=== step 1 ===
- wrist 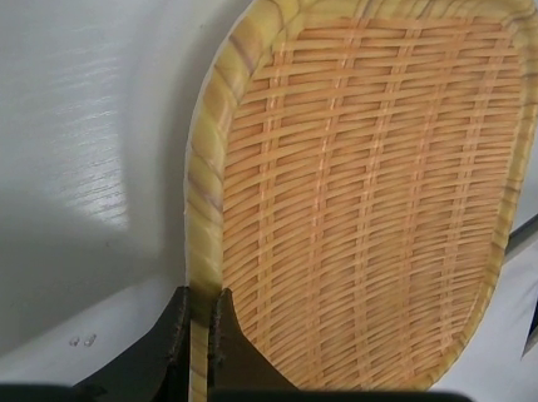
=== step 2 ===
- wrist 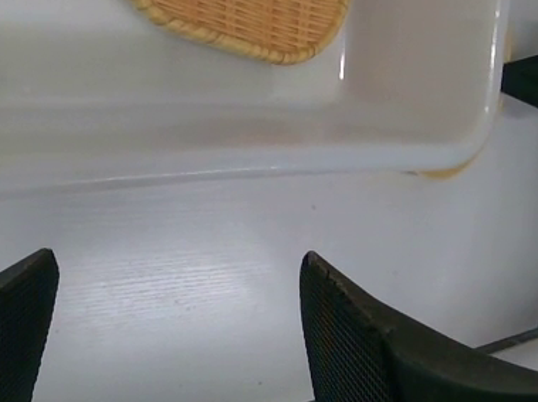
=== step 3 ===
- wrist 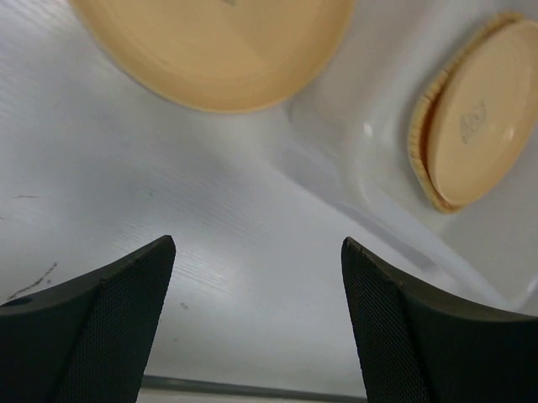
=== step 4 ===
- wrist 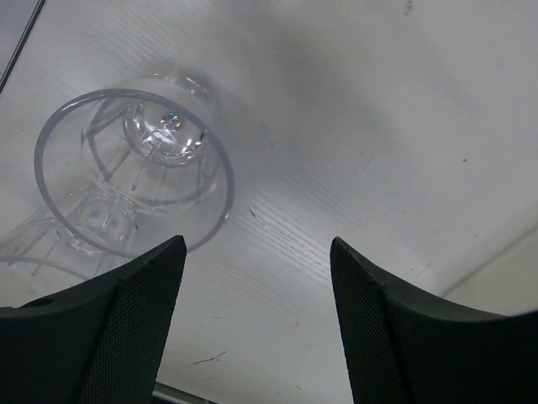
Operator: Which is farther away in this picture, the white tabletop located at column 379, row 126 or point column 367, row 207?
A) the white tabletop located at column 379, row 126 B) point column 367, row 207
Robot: B)
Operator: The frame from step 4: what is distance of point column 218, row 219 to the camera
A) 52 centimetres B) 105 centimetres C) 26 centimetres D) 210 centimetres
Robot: C)
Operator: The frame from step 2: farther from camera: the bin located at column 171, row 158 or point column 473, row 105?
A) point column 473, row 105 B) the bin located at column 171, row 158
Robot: A)
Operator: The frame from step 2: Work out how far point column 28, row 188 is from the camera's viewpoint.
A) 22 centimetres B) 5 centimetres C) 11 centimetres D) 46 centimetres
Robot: A)
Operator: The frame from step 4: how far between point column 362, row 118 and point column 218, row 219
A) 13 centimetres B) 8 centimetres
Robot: A)
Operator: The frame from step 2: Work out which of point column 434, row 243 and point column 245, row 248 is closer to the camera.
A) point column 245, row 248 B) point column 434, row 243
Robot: A)
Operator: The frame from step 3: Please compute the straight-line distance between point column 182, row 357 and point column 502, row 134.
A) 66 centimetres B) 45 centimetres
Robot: B)
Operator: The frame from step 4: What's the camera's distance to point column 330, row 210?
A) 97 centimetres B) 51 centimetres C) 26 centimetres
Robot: C)
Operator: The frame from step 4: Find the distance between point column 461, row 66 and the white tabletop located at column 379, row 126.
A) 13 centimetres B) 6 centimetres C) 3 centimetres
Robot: B)
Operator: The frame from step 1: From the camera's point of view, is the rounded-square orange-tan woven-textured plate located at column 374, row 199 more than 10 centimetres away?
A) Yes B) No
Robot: A)
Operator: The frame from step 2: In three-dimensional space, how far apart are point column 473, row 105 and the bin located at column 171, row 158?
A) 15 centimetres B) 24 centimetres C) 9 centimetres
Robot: B)
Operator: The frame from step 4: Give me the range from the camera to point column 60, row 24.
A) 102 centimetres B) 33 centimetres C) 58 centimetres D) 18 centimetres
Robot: D)
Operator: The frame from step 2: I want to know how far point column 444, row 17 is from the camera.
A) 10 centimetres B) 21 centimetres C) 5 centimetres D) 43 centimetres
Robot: D)
